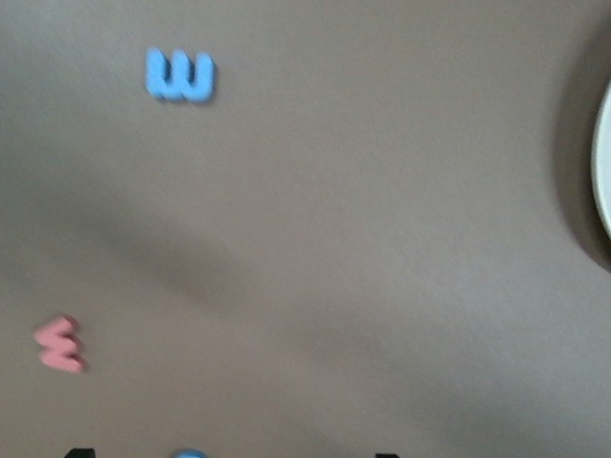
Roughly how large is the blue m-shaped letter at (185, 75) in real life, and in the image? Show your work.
Physical size ≈ 3.8 cm
Edge pixels: (146, 72), (213, 78)
Apparent size = √((213 - 146)² + (78 - 72)²) = 67 px
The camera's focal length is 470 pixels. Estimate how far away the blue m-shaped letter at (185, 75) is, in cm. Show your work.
Distance from the camera = focal length × physical size / apparent size = 470 × 3.8 / 67 = 26.7 cm
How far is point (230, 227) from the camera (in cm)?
29.1
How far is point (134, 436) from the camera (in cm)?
32.2
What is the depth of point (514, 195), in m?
0.284
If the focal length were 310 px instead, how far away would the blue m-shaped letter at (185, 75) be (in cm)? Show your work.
Distance from the camera = focal length × physical size / apparent size = 310 × 3.8 / 67 = 17.6 cm
